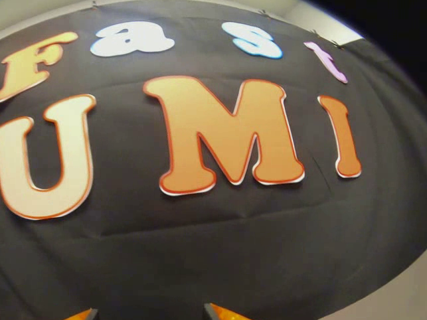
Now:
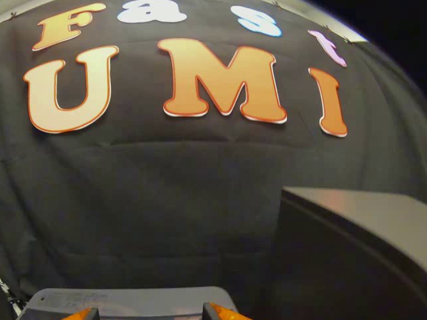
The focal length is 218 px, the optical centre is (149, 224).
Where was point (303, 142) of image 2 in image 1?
[320, 197]
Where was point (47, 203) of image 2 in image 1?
[40, 293]
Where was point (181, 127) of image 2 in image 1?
[184, 209]
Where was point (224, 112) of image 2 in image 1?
[235, 181]
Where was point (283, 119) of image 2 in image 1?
[300, 175]
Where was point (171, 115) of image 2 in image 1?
[171, 194]
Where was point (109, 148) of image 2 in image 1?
[99, 237]
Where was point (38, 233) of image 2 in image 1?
[36, 319]
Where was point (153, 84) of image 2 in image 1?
[142, 149]
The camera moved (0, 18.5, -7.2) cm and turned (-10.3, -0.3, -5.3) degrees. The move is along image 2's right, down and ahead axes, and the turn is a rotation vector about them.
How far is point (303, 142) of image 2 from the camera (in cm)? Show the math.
Same point in image 1: (320, 197)
Lens distortion: too large to triangulate
Depth by eye ~ 51.6 cm
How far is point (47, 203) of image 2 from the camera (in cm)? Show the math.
Same point in image 1: (40, 293)
Lens distortion: too large to triangulate
Depth by eye ~ 68.0 cm
